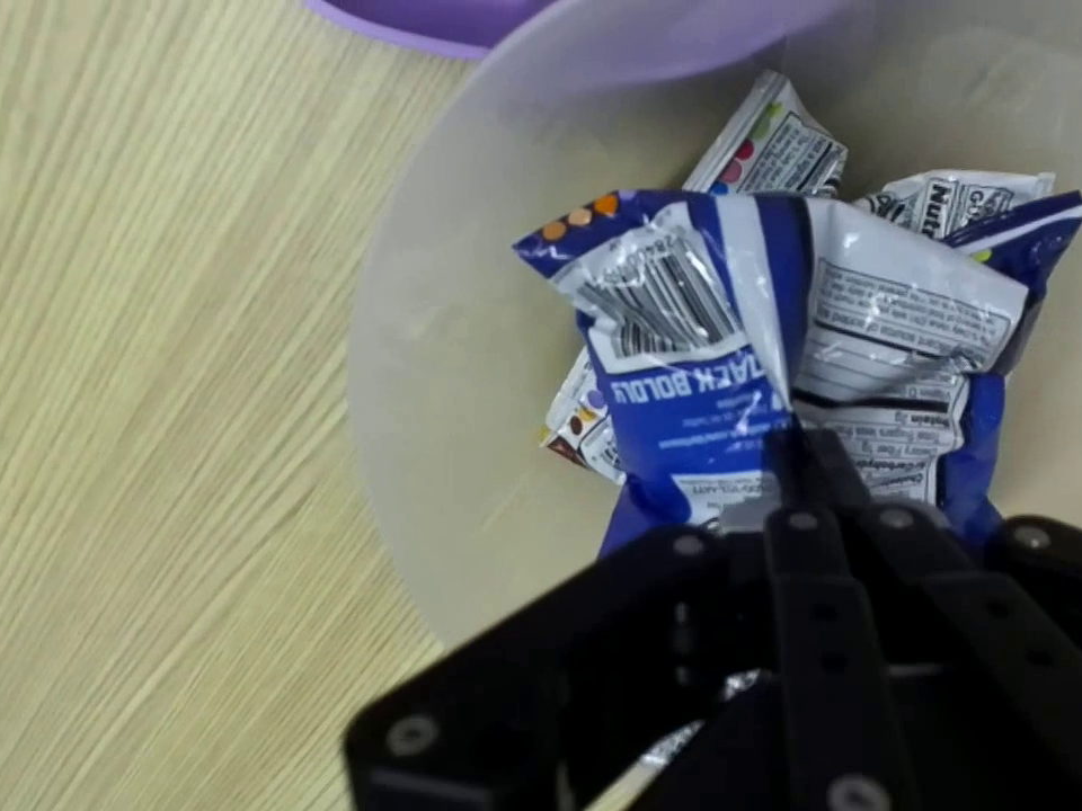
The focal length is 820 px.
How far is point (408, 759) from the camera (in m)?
0.08
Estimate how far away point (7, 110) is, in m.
0.28
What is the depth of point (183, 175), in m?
0.28
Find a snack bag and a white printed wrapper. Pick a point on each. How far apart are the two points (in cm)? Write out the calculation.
Snack bag: at (773, 153), depth ≈ 21.2 cm
White printed wrapper: at (939, 201), depth ≈ 20.1 cm
Offset across the image ≈ 4.2 cm
Depth offset = 21.2 - 20.1 = 1.1 cm
Distance = √(offset across the image² + depth offset²) = √(4.2² + 1.1²) = 4.3 cm
